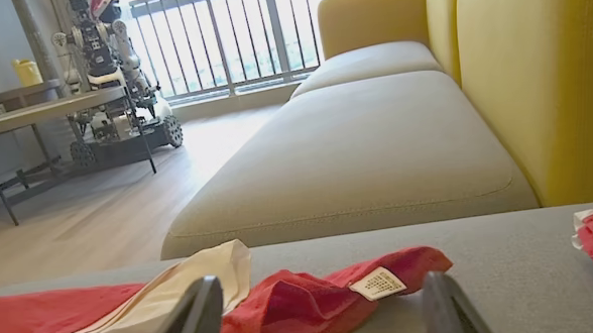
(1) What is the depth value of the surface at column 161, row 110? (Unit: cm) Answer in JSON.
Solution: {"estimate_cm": 331}
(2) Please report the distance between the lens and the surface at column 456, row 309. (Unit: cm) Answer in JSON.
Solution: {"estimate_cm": 9}
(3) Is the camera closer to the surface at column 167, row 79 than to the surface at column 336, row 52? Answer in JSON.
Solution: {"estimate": false}
